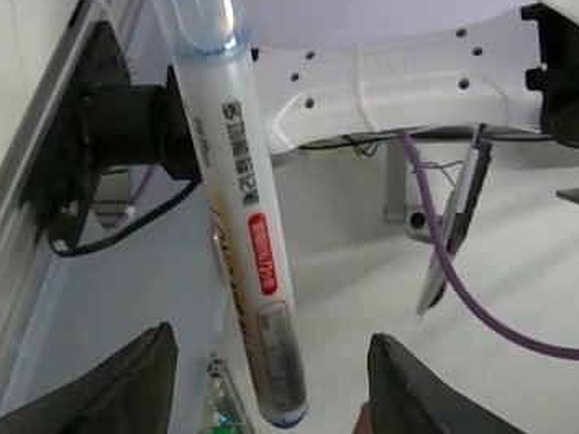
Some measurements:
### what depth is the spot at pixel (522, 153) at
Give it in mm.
1028 millimeters

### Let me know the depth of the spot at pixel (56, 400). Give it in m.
0.098 meters

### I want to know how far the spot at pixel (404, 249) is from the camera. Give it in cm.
126.0 centimeters

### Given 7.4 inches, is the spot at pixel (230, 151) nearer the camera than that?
Yes

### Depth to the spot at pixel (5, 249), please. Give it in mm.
406 millimeters

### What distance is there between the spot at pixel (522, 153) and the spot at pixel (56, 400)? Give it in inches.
40.3 inches

